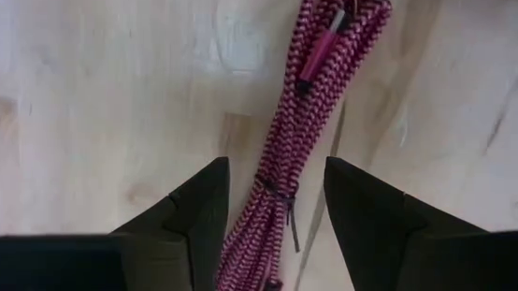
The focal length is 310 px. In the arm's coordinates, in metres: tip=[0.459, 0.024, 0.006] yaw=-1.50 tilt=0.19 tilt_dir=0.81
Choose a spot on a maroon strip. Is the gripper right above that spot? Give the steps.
Maroon strip: at (297, 132)
Where the gripper would land: (284, 173)
Offset right in the image ≈ 0.004 m
Offset up in the image ≈ 0.016 m
Image right, in the arm's axes = (cos(yaw), sin(yaw)) = (cos(-1.50), sin(-1.50)) = (0.071, -0.997)
Image up, in the arm's axes = (-sin(yaw), cos(yaw)) = (0.997, 0.071)
Move = offset right · image right + offset up · image up = 0.004 · (0.071, -0.997) + 0.016 · (0.997, 0.071) = (0.016, -0.003) m
Goal = tip + move = (0.459, 0.024) + (0.016, -0.003) = (0.475, 0.021) m
Distance to move = √(0.016² + (-0.003)²) = 0.016 m
Lined up (within 0.02 m)? 0.016 < 0.02, so yes
